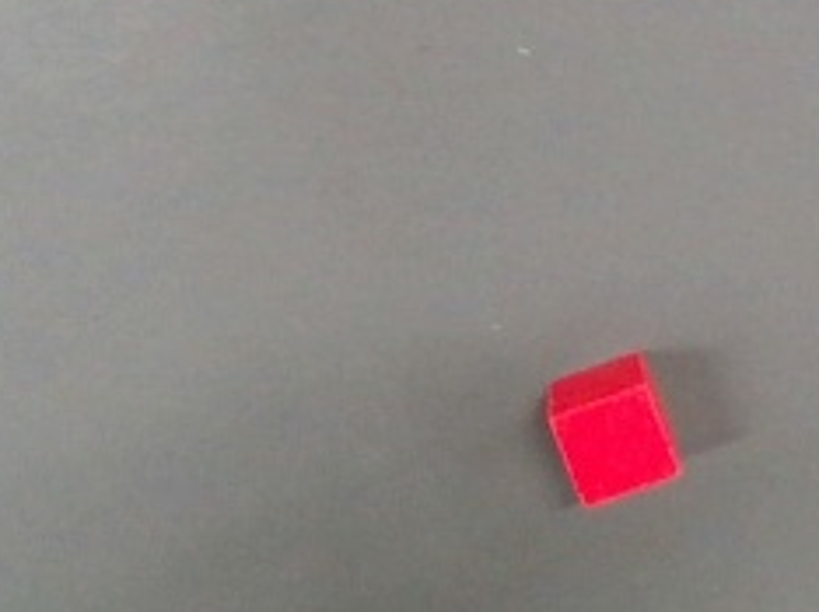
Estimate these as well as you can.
the red cube grip opening ... 3.7 centimeters
depth reading for the red cube ... 46.3 centimeters
